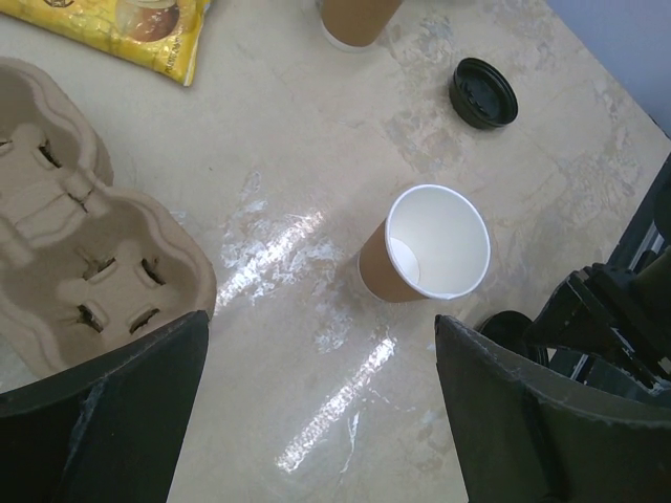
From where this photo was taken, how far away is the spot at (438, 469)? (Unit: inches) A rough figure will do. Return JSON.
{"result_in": 14}
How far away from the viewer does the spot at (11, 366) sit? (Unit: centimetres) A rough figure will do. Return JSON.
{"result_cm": 27}
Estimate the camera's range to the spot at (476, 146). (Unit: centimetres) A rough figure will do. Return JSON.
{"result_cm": 47}
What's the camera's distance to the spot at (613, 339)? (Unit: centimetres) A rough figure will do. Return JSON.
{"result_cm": 29}
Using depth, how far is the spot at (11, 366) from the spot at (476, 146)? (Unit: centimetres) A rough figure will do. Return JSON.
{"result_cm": 47}
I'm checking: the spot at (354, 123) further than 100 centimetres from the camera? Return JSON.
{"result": false}
